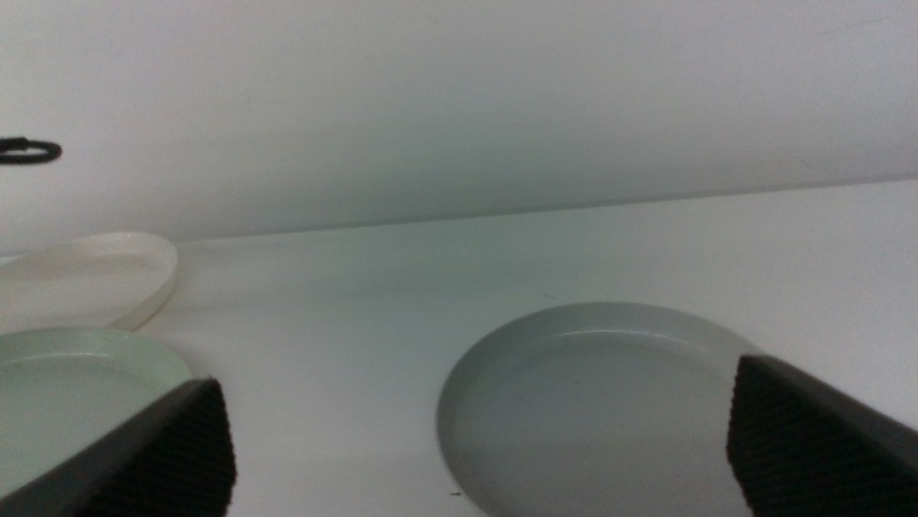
forward fingertip travel left to the grey bowl at (603, 388) (m): 0.230
the green bowl at (72, 381) side relative to gripper (left/right): left
fingertip plane to the green bowl at (72, 381) (m): 0.269
lateral correction for the grey bowl at (603, 388): right
